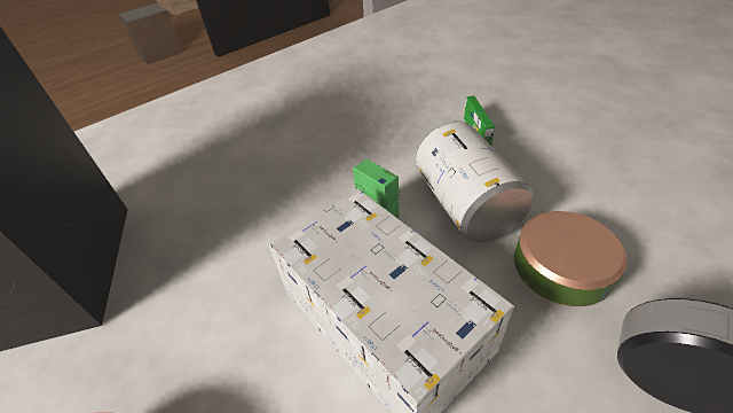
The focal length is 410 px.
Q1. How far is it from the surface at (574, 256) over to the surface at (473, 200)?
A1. 4 inches

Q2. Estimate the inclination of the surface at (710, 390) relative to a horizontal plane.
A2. 90 degrees

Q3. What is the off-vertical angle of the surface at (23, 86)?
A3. 0 degrees

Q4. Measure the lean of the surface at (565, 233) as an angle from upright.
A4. 90 degrees

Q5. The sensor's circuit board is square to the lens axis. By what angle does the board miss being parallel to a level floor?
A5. 45 degrees

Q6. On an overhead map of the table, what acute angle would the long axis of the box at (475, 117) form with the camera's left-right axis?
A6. 81 degrees

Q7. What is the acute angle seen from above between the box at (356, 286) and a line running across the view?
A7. 49 degrees

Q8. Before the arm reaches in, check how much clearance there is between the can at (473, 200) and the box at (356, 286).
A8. 2 inches

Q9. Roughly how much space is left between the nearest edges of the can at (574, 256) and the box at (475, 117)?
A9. 5 inches

